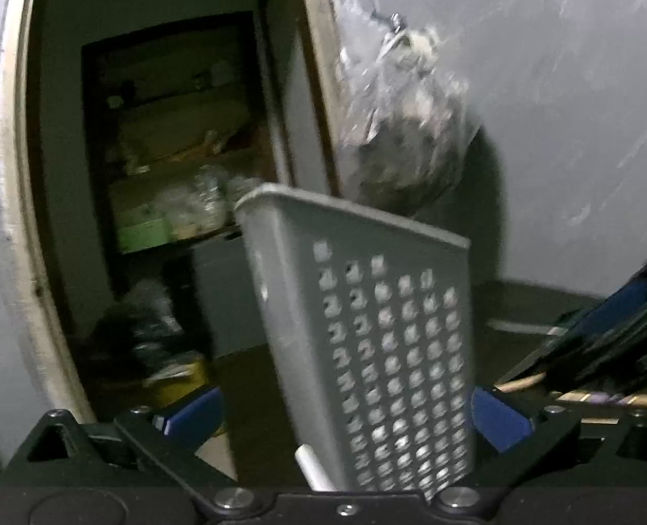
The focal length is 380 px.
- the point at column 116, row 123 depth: 167.6 centimetres
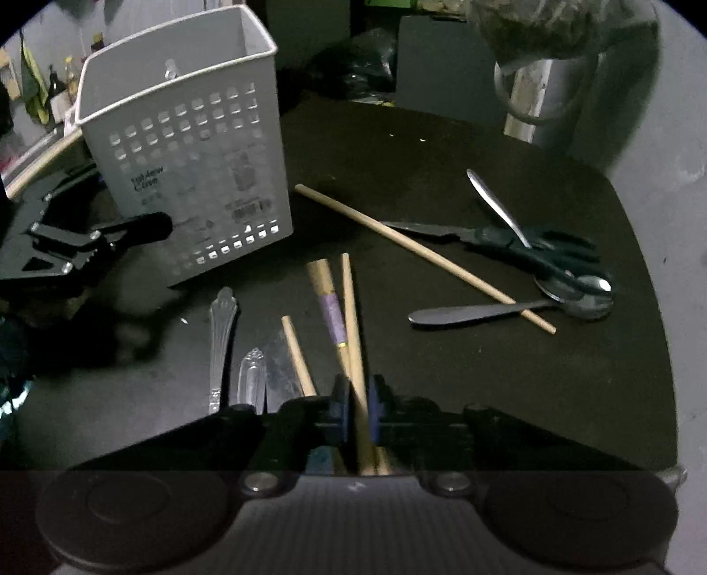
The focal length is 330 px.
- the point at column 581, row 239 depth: 23.2 centimetres
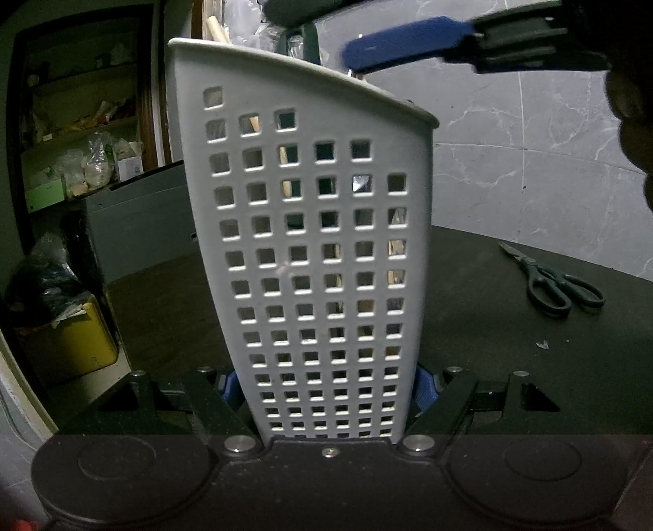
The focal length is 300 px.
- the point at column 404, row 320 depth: 8.7 centimetres
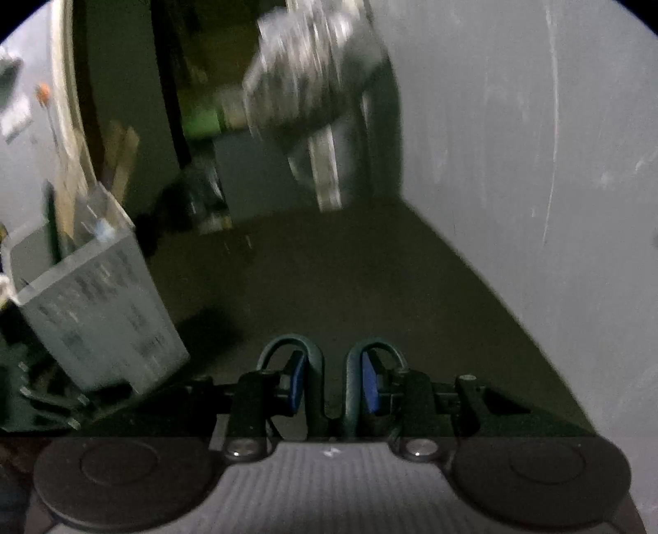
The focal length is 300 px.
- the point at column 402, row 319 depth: 26.7 centimetres
